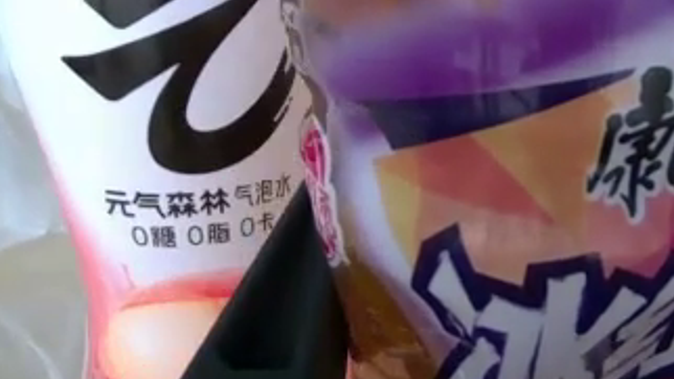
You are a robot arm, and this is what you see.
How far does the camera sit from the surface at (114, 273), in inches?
About 6.1 in.
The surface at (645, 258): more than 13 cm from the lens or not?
No.
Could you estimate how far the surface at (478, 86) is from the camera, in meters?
About 0.064 m.
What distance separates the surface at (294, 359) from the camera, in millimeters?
About 86 mm.
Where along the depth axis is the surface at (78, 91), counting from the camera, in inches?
About 5.1 in.
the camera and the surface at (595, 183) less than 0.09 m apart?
Yes.
